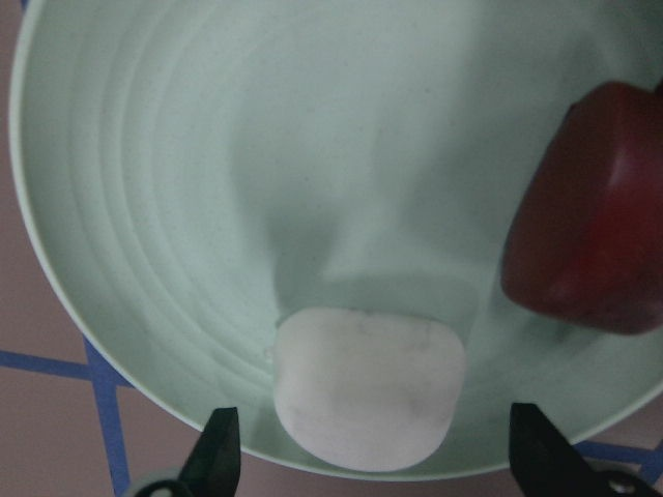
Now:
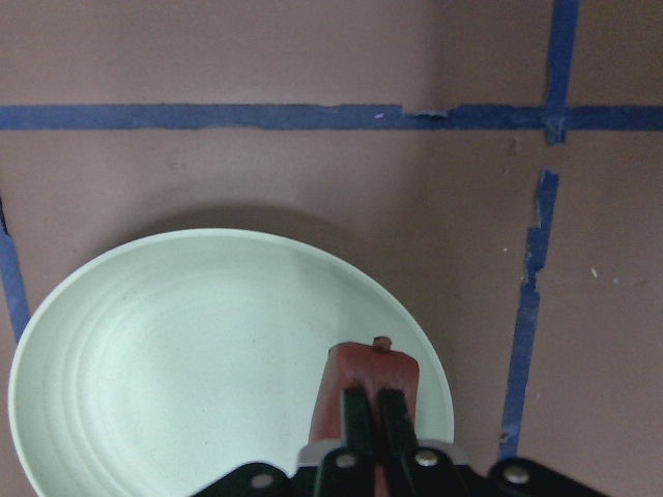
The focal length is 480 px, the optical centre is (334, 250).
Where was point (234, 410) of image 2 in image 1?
[370, 208]
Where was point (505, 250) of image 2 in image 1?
out of view
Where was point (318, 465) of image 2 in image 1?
on the gripper
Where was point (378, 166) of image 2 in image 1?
out of view
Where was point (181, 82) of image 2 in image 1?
out of view
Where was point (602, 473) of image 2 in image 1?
out of view
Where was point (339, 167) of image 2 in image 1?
out of view
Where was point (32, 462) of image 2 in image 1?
[53, 237]
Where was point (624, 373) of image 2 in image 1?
out of view
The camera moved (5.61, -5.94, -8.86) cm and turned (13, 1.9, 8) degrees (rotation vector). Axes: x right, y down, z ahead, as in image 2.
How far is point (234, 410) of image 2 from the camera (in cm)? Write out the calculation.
Match in image 1: (370, 208)
Lens distortion: small
With the camera's turn undone = (370, 208) rotated by (-13, -1.9, -8) degrees = (356, 314)
Shift in x = 356 - 234 = 122 px
Pixels from centre = 356 - 334 = 22 px
Depth = (focal length * move right - pixels from centre * move ahead) / shift = (480 * 5.61 - 22 * (-8.86)) / 122 = (2692.8 - (-194.92)) / 122 = 2887.72 / 122 = 23.7 cm
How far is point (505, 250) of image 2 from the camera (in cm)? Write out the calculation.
Match in image 1: out of view, so can't triangulate
Depth ≈ 21.5 cm
